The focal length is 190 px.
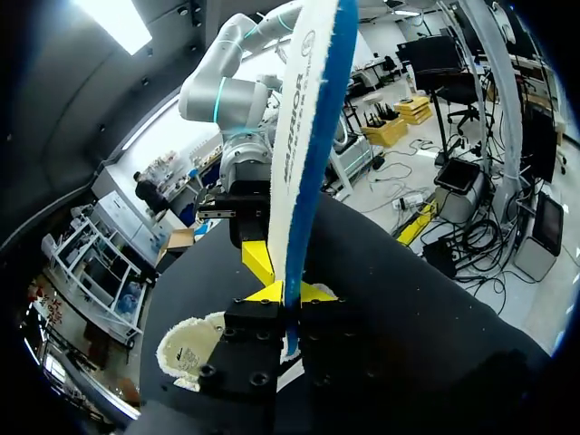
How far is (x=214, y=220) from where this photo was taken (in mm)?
1136

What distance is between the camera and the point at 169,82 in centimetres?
288.8

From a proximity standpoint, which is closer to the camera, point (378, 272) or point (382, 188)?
point (378, 272)

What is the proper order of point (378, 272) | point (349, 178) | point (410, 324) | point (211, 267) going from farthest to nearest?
point (349, 178) → point (211, 267) → point (378, 272) → point (410, 324)

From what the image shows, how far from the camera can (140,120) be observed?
119.09 inches

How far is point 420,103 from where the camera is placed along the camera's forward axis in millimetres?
1789

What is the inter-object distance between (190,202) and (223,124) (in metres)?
4.457

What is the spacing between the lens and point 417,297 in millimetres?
160

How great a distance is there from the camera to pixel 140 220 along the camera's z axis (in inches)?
129.98

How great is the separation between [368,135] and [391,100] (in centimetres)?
190.3

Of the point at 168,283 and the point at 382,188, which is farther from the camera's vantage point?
the point at 382,188

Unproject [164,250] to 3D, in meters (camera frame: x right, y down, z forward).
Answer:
(-0.998, 0.297, 1.244)

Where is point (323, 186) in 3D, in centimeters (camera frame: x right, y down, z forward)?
(30.6, -25.2, 179.3)

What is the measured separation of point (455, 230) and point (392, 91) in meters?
4.295

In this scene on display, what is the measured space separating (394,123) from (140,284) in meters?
4.495

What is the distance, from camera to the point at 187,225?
3.798 meters

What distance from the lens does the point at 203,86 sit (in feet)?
0.738

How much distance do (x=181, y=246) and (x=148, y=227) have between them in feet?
10.632

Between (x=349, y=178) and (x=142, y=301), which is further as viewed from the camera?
(x=142, y=301)

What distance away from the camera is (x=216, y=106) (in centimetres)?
24.8

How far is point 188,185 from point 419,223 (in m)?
4.370

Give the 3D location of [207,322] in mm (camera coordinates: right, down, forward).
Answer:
(-83, 108, 153)

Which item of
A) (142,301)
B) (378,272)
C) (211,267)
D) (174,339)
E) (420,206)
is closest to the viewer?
(174,339)
